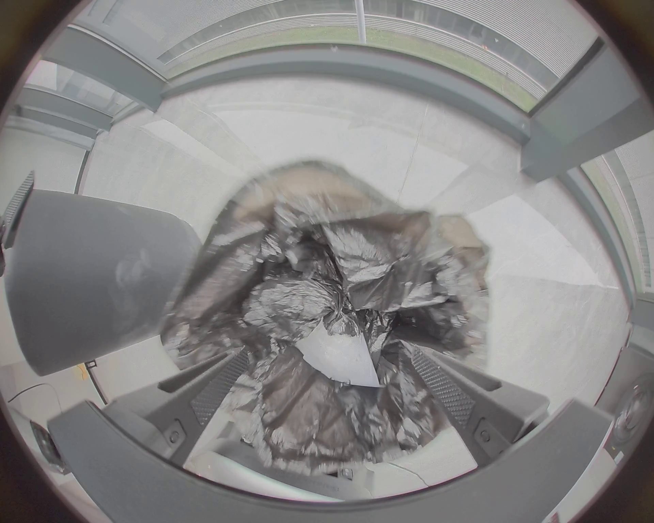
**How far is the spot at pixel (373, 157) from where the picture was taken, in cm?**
approx. 31.8 cm

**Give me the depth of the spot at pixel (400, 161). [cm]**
approx. 30.8 cm

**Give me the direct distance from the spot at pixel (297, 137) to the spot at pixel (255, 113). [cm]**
approx. 17.0 cm

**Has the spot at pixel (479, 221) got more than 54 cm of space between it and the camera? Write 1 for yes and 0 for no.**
0

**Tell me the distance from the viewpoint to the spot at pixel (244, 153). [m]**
approx. 0.373 m

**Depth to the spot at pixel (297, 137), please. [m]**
approx. 0.345 m

